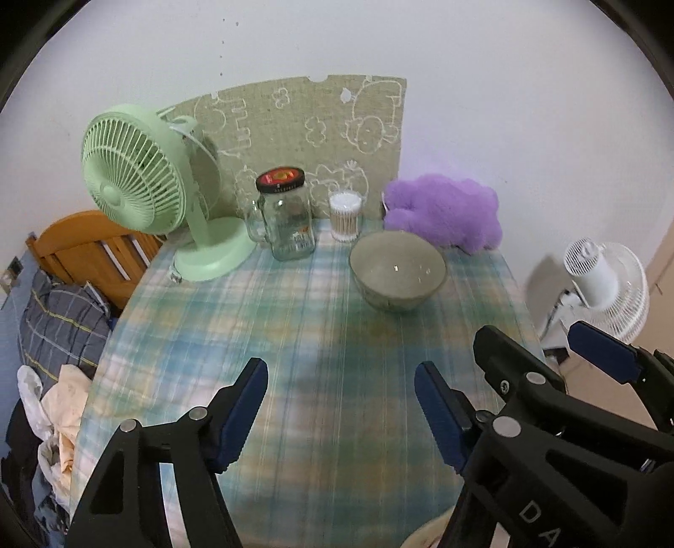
[request] Less than 50 cm from the camera: is that where pixel [176, 306] is? Answer yes or no.
[reply] Yes
[request] How much distance separates the camera from pixel [464, 327]? Measure in centimeters. Leave out the unit.
[reply] 32.8
[request] How much distance separates the camera from pixel [515, 233]? Measure in centimeters. Leave out the unit.
[reply] 49.2
[request] Distance between pixel [176, 306] and pixel [288, 312] please
Measure in centimeters. Leave out the unit.
[reply] 19.7
[request] Is pixel [482, 116] less than 70 cm from the camera? Answer yes or no.
[reply] Yes
[request] Which is farther from the spot the photo was taken from, pixel [340, 160] or pixel [288, 312]?
[reply] pixel [340, 160]
